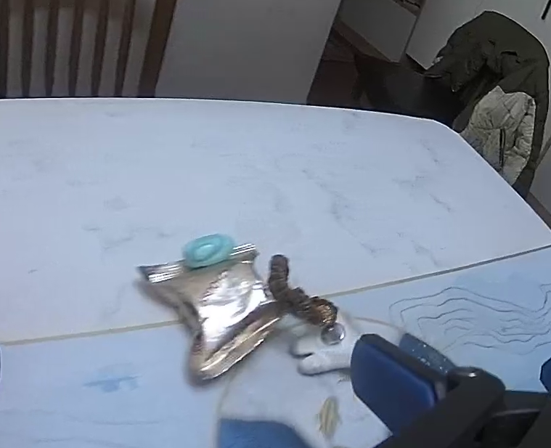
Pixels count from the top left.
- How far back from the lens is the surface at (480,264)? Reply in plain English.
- The surface at (480,264) appears at a camera distance of 22.8 inches.
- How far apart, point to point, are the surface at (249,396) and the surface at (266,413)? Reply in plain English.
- The direct distance between the surface at (249,396) and the surface at (266,413) works out to 0.7 inches.
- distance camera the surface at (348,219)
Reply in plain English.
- Seen from the camera, the surface at (348,219) lies at a depth of 22.0 inches.
